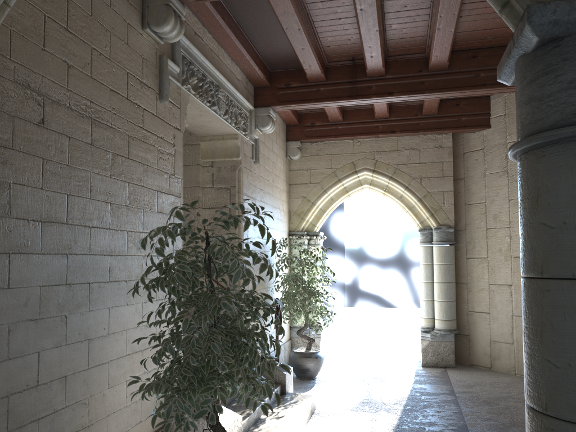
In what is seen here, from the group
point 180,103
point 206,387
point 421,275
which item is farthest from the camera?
point 421,275

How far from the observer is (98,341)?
2.48 meters

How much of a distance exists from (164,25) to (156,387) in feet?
6.80

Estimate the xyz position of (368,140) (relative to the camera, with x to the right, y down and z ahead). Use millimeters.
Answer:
(1059, -1290, 6536)

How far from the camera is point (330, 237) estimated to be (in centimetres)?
848

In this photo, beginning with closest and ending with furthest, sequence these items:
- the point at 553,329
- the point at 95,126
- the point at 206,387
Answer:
the point at 553,329 < the point at 206,387 < the point at 95,126

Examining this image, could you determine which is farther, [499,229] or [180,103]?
[499,229]

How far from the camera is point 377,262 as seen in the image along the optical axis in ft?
27.2

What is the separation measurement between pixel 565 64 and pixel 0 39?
1956mm

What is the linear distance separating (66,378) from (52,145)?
1038mm

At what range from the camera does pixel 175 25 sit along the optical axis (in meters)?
3.01

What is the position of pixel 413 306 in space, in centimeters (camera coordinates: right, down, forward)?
(204, 109, 812)

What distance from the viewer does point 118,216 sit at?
2675 mm

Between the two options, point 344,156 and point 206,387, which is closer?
point 206,387

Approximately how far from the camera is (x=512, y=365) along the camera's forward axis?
18.9 ft

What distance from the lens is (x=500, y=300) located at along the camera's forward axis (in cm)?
592

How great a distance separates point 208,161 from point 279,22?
1.50m

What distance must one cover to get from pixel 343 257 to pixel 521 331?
3311mm

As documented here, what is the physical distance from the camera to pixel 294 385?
211 inches

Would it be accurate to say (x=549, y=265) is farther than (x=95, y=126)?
No

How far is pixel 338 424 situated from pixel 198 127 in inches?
111

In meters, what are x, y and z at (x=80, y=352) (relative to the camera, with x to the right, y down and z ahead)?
(-0.98, 0.53, 2.34)

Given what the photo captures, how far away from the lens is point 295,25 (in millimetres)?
3847
